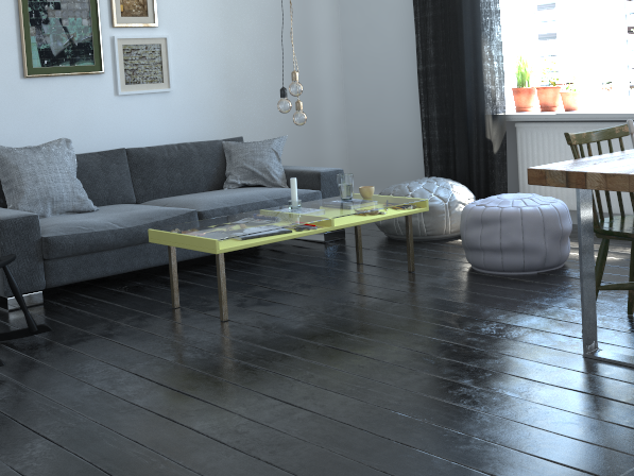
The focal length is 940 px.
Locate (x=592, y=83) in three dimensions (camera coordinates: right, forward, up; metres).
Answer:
(1.95, 6.48, 1.09)

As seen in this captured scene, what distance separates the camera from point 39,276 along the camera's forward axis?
5.01 meters

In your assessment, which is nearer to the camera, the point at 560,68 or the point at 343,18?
the point at 560,68

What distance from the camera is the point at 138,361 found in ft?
12.8

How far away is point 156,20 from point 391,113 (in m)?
2.00

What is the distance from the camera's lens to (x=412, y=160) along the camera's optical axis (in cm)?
730

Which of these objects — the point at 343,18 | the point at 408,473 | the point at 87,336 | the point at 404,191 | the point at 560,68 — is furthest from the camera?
the point at 343,18

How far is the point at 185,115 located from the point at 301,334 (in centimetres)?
313

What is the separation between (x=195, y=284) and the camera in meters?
5.30

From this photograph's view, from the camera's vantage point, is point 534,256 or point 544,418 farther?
point 534,256

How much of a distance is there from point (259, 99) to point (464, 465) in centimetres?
493

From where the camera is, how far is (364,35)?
7476mm

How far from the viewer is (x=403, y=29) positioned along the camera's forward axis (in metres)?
7.14

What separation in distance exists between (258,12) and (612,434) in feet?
16.7

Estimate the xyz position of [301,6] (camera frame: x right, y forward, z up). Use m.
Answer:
(-0.13, 7.41, 1.86)

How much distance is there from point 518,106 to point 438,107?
1.92 ft

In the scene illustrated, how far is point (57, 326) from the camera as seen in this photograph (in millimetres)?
4558

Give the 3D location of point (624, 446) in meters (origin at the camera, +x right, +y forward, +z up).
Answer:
(0.88, 2.72, -0.59)

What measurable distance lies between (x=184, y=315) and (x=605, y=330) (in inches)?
77.7

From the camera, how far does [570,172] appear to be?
10.9 feet

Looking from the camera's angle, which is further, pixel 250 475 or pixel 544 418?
pixel 544 418

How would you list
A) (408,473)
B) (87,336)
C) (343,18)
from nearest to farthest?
(408,473) < (87,336) < (343,18)

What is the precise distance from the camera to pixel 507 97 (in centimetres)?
676
